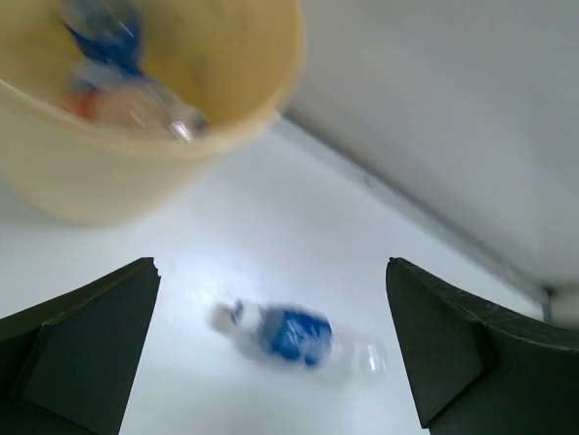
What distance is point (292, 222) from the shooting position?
54.0 cm

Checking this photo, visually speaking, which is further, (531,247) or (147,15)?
(531,247)

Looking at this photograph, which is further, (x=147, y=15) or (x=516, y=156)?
(x=516, y=156)

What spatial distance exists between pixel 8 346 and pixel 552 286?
1.063 meters

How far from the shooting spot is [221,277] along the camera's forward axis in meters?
0.460

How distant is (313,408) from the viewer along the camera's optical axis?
18.90 inches

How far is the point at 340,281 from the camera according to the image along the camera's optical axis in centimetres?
55.8

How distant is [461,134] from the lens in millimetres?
561

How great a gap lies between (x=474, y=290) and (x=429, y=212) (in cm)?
17.5

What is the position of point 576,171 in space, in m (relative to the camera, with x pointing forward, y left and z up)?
(0.566, -0.426, 0.068)

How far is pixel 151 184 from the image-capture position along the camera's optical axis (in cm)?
27.5

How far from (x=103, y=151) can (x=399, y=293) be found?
0.172 m

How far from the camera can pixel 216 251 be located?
46.6 centimetres

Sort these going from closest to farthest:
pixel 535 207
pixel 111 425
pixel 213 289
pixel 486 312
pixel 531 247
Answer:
pixel 486 312, pixel 111 425, pixel 213 289, pixel 535 207, pixel 531 247

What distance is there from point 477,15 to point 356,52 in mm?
140

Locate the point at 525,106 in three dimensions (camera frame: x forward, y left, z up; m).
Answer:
(0.493, -0.305, 0.143)

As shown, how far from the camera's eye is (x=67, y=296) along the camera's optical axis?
4.05 inches

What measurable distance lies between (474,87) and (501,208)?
11.20 inches

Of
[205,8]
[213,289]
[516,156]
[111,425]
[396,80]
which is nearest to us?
[111,425]

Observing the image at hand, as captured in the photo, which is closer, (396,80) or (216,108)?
(216,108)

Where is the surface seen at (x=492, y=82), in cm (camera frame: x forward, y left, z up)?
(47.8, -25.3, 16.8)

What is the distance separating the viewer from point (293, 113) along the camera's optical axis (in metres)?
0.602

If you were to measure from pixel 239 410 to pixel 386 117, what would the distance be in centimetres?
44.0
